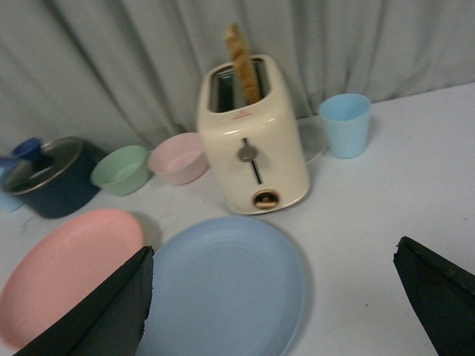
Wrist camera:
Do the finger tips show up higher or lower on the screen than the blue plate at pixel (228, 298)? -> higher
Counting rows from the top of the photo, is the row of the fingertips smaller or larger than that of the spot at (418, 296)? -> smaller
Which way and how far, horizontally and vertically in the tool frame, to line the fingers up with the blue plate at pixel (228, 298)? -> left by 2.1cm, down by 24.3cm
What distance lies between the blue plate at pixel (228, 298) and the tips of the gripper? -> about 29.8cm
